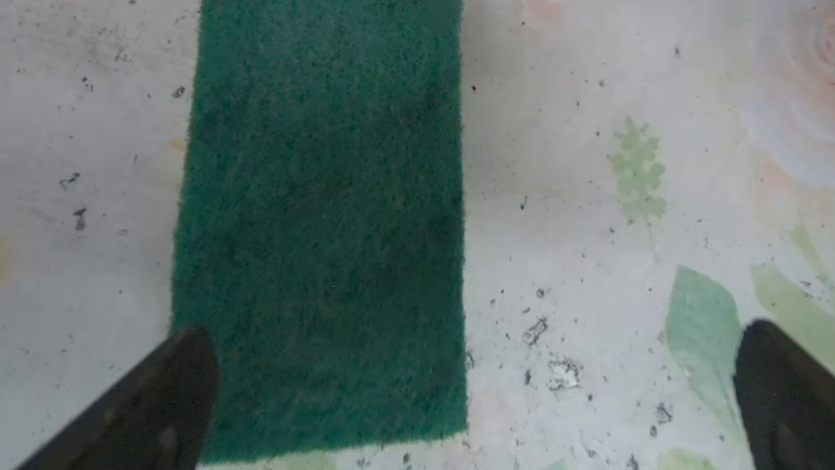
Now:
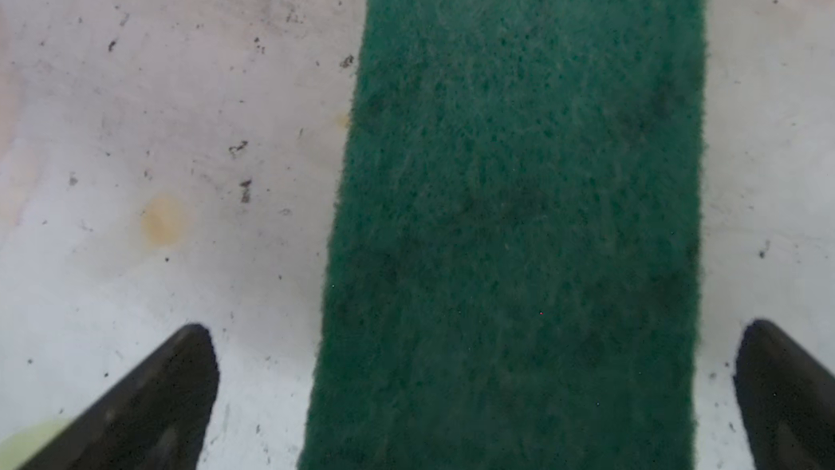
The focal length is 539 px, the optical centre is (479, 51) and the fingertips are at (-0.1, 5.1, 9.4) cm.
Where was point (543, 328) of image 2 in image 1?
[354, 270]
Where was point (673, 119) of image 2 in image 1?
[440, 110]
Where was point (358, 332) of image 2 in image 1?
[204, 300]
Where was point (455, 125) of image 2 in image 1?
[278, 130]
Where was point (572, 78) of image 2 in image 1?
[367, 87]
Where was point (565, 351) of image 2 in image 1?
[370, 284]
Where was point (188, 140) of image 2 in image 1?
[14, 178]
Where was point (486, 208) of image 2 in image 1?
[305, 190]
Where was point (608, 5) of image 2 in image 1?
[391, 32]
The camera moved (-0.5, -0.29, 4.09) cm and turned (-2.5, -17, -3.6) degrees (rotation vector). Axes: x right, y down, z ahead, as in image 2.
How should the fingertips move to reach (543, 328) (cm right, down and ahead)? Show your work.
Same point in image 1: (354, 270)
Lens distortion: small
With the camera's turn undone = (354, 270) rotated by (2.5, 17, 3.6) degrees = (505, 235)
Disparity in y = 235 - 328 = -93 px
Pixels from centre = 235 - 51 = 184 px
Depth = (focal length * move down - pixels from centre * move ahead) / disparity = (539 * (-0.29) - 184 * 4.09) / (-93) = (-156.31 - 752.56) / (-93) = -908.87 / (-93) = 9.8 cm
Right of the camera ~ 1.2 cm
Down from the camera ~ 4.7 cm
Offset = (right, down, depth) - fingertips = (1.2, 4.7, 9.8) - (-0.1, 5.1, 9.4) = (1.3, -0.4, 0.4) cm
Between the fingers? yes
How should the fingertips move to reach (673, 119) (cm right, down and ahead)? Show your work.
Same point in image 1: (440, 110)
Lens distortion: small
With the camera's turn undone = (440, 110) rotated by (2.5, 17, 3.6) degrees = (599, 90)
Disparity in x = 599 - 673 = -74 px
Pixels from centre = 599 - 479 = 120 px
Depth = (focal length * move right - pixels from centre * move ahead) / disparity = (539 * (-0.5) - 120 * 4.09) / (-74) = (-269.5 - 490.8) / (-74) = -760.3 / (-74) = 10.3 cm
Right of the camera = (x - centre x) * depth / focal length = (673 - 479) * 10.3 / 539 = 3.7 cm
Down from the camera = (y - centre y) * depth / focal length = (119 - 51) * 10.3 / 539 = 1.3 cm
Offset = (right, down, depth) - fingertips = (3.7, 1.3, 10.3) - (-0.1, 5.1, 9.4) = (3.8, -3.8, 0.9) cm
Between the fingers? no
